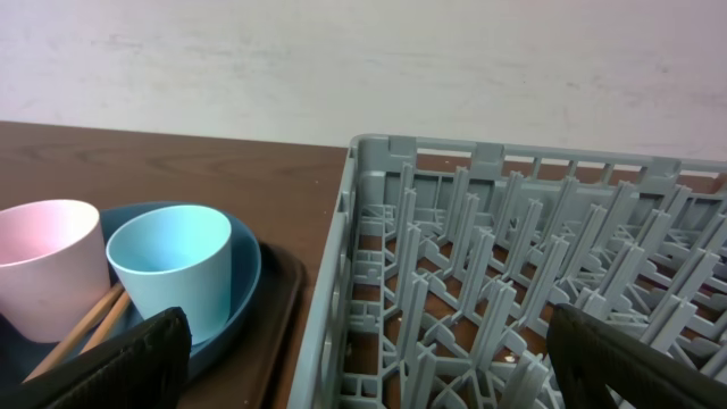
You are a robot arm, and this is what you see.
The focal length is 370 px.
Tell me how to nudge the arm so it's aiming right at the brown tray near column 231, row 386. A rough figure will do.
left by 0.09 m; down by 0.14 m
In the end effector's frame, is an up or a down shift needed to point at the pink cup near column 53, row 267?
down
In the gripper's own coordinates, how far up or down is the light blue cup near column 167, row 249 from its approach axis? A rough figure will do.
down by 0.08 m
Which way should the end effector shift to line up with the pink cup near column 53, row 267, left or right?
left
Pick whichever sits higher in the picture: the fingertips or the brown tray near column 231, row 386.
the fingertips
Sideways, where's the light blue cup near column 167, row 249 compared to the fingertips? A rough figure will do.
left by 0.15 m
